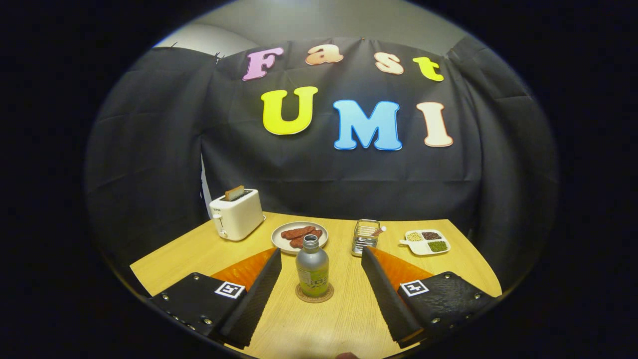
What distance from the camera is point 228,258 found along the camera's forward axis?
0.388 metres

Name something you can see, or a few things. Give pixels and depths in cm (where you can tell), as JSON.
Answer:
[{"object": "small metal rack", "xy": [365, 237], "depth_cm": 38.9}, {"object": "juice bottle", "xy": [312, 267], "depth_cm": 22.7}, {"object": "wooden bench", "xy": [344, 319]}, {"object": "white toaster", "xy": [236, 213], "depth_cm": 49.8}, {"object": "round coaster", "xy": [315, 300], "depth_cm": 25.5}]

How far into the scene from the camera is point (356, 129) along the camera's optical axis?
0.684 metres

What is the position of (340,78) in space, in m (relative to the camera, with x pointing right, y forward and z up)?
(0.089, 0.653, 0.630)

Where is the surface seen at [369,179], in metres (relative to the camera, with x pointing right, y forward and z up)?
(0.206, 0.706, 0.033)

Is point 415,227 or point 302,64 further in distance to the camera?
point 302,64

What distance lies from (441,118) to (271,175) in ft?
3.036

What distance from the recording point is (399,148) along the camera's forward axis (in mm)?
644

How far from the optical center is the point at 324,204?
2.579 feet

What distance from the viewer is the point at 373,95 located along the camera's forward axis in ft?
2.075

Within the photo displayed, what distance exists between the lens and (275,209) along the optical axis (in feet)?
2.843

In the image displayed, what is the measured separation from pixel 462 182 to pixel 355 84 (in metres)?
0.749

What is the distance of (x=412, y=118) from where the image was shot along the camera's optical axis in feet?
1.966

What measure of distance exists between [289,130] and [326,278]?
29.30 inches

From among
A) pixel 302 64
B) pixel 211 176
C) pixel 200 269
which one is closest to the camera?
pixel 200 269

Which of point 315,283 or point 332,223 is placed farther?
point 332,223

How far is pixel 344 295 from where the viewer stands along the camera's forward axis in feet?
0.881

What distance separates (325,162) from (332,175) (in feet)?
0.242
